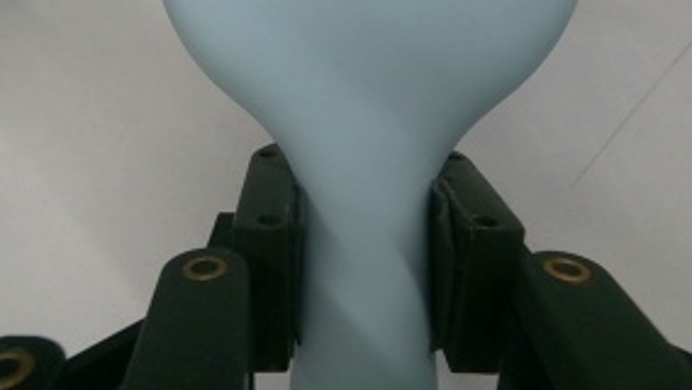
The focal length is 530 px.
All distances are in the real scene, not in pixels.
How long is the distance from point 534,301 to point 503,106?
0.127 metres

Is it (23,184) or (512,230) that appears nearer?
(512,230)

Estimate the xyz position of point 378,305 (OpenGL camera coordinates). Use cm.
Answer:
(0.5, -1.8, -8.6)

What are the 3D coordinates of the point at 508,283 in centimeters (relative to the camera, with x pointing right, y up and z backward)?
(2.3, -1.2, -7.7)

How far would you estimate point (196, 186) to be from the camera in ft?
0.580

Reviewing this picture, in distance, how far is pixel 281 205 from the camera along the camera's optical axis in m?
0.079

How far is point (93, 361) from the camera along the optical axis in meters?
0.063

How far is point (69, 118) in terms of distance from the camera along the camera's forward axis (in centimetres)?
18.9

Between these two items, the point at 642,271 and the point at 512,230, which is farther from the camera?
the point at 642,271

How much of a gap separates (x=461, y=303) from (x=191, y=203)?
0.390 ft

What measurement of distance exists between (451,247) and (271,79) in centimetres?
3.6

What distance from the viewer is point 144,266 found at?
0.548 feet

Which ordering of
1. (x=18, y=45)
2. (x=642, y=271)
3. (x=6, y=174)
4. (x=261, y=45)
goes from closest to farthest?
(x=261, y=45) → (x=642, y=271) → (x=6, y=174) → (x=18, y=45)

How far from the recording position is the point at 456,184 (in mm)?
89

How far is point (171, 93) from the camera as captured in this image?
0.191 meters

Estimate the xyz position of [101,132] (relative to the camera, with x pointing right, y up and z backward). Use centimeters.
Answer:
(-8.9, 2.3, -18.6)

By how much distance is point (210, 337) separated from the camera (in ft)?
0.190

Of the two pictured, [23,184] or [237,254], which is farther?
[23,184]

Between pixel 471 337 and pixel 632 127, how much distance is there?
13.1cm

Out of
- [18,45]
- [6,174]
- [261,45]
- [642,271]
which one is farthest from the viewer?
[18,45]

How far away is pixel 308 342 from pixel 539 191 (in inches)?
4.34

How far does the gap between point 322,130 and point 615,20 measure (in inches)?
6.36

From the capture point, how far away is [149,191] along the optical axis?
17.7cm
